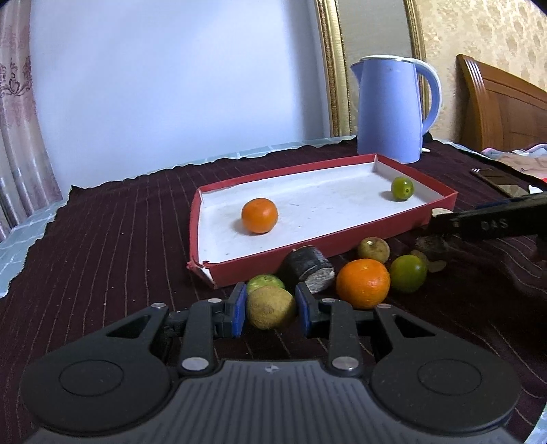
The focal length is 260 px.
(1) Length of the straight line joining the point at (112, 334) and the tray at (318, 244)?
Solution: 0.184 metres
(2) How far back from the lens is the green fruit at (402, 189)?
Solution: 0.313 metres
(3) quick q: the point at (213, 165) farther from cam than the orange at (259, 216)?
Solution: yes
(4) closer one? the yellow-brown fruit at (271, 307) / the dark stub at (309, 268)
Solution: the yellow-brown fruit
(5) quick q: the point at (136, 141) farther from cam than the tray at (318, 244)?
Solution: yes
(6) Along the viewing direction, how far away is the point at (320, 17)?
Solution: 0.607 metres
